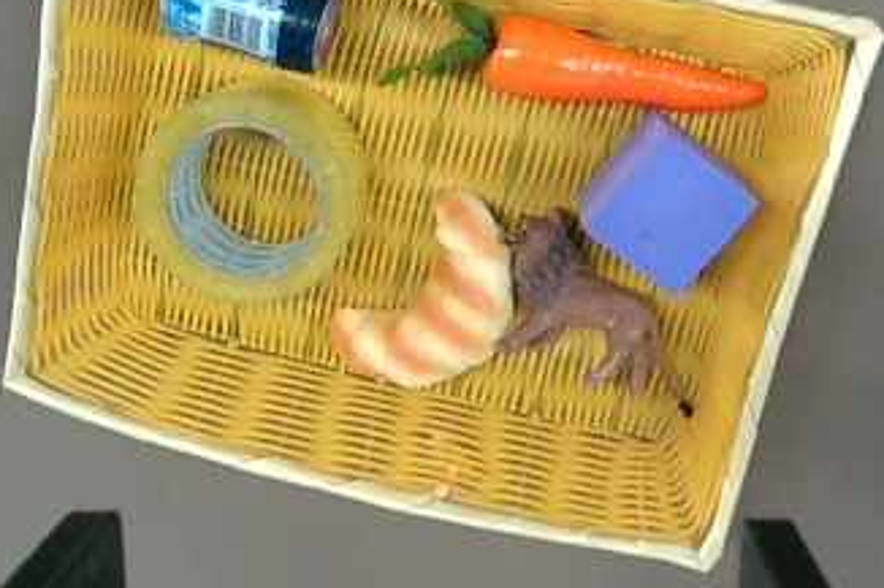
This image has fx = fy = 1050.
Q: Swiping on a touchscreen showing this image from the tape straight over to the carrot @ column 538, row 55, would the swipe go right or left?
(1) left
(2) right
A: (2) right
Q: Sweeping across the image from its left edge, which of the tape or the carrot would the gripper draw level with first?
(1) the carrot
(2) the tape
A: (2) the tape
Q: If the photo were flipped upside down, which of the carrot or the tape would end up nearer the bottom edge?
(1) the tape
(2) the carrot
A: (2) the carrot
